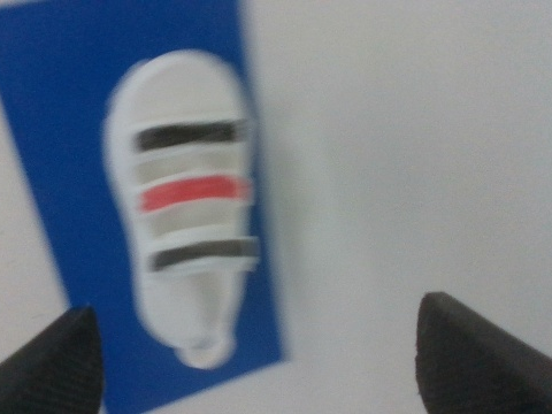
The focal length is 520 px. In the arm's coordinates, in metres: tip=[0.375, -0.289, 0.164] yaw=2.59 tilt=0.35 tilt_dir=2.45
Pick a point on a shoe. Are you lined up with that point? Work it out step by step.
Shoe: pixel (185, 197)
Going straight down, the gripper lands at: (176, 203)
Offset right in the picture ≈ 0.003 m
Offset up in the picture ≈ 0.002 m
Picture right, in the arm's axes = (cos(yaw), sin(yaw)) = (cos(2.59), sin(2.59)) = (-0.852, 0.524)
Picture up, in the arm's axes = (-sin(yaw), cos(yaw)) = (-0.524, -0.852)
Move = offset right × picture right + offset up × picture up = 0.003 × (-0.852, 0.524) + 0.002 × (-0.524, -0.852) = (-0.004, 0.000) m
Goal = tip + move = (0.375, -0.289) + (-0.004, 0.000) = (0.371, -0.289) m
Distance to move = √((-0.004)² + 0.000²) = 0.004 m
Lined up (within 0.02 m)? 0.004 < 0.02, so yes
